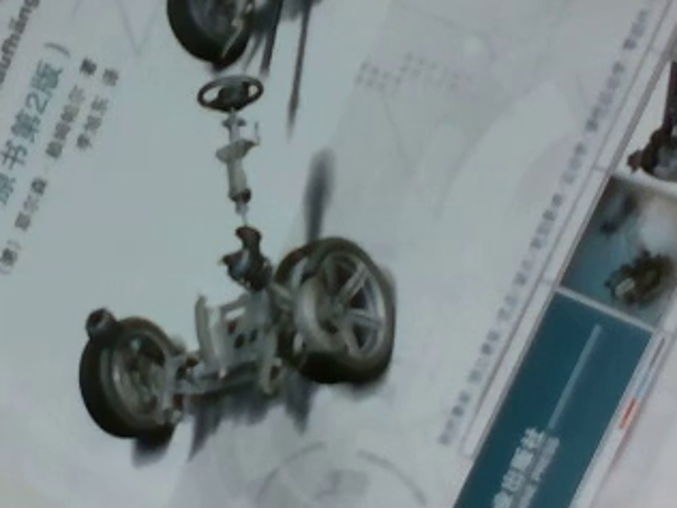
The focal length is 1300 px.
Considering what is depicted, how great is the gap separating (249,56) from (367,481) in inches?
3.92

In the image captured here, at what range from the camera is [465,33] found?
288 mm

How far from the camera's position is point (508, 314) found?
28.2cm

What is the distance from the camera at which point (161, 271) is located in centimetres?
30.0

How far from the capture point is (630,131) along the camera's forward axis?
27.8 centimetres

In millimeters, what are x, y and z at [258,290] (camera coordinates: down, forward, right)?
(8, 294, -18)

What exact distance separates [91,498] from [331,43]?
0.120 meters

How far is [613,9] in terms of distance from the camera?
0.920ft

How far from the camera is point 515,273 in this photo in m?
0.283

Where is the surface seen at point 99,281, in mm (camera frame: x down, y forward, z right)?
(6, 304, -56)

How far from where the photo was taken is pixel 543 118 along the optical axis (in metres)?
0.283

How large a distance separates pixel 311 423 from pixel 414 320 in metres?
0.033

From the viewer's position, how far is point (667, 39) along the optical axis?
27.7cm

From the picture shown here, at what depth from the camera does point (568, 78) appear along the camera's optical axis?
11.10 inches

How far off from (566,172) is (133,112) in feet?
0.327

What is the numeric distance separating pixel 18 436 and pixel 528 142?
0.452 feet

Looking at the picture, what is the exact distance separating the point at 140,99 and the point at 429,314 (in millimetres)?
85

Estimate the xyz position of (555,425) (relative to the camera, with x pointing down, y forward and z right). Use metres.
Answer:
(0.036, 0.279, 0.045)
